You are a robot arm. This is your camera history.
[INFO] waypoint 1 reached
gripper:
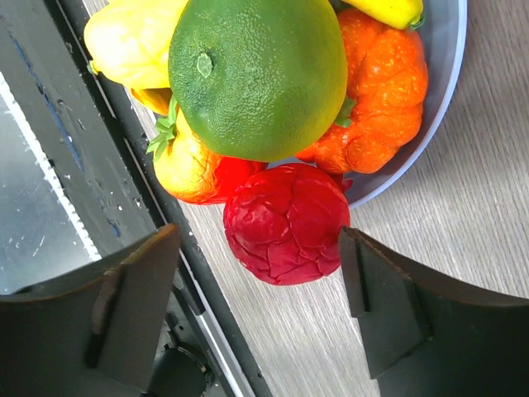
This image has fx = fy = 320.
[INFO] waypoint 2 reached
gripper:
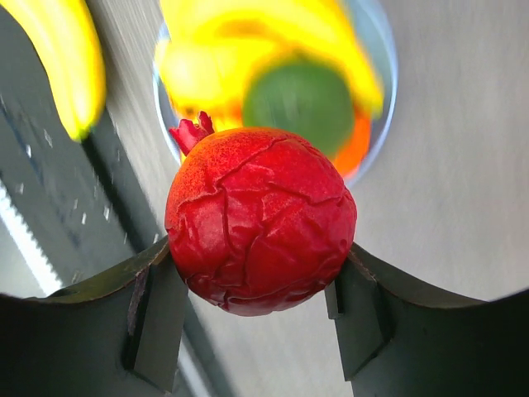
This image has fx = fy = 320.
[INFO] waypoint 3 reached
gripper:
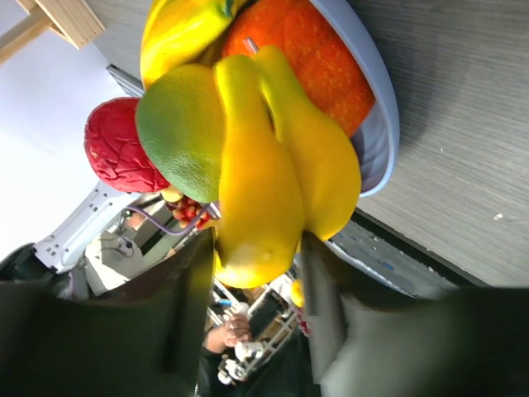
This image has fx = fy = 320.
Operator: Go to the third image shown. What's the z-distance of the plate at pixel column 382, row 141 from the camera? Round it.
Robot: The distance between the lens and the plate at pixel column 382, row 141 is 8 inches.
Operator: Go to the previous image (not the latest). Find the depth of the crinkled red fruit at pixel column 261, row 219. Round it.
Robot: Looking through the camera, the crinkled red fruit at pixel column 261, row 219 is about 4 inches away.
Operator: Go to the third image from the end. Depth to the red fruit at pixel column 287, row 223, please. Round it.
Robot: The range from the camera to the red fruit at pixel column 287, row 223 is 6 inches.
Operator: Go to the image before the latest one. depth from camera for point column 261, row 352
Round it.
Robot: Relative to the camera, point column 261, row 352 sits at a depth of 15 inches.
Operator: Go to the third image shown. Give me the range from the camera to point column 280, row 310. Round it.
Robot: The distance between the lens and point column 280, row 310 is 45 inches.
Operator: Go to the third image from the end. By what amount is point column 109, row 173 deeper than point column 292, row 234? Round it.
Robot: The depth of point column 109, row 173 exceeds that of point column 292, row 234 by 7 inches.
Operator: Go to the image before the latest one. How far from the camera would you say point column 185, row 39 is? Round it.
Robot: Point column 185, row 39 lies at roughly 8 inches from the camera.
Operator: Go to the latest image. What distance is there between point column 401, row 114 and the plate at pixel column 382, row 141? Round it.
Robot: Taking depth into account, point column 401, row 114 and the plate at pixel column 382, row 141 are 1 inch apart.
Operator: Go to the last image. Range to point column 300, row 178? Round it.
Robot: In camera coordinates, point column 300, row 178 has a depth of 5 inches.
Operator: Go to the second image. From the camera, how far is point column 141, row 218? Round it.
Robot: The camera is separated from point column 141, row 218 by 14 inches.
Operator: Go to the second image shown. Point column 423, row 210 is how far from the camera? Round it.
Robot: From where the picture was taken, point column 423, row 210 is about 12 inches away.
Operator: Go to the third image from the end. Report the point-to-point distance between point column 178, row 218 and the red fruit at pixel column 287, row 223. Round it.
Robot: The vector from point column 178, row 218 to the red fruit at pixel column 287, row 223 has a length of 8 inches.
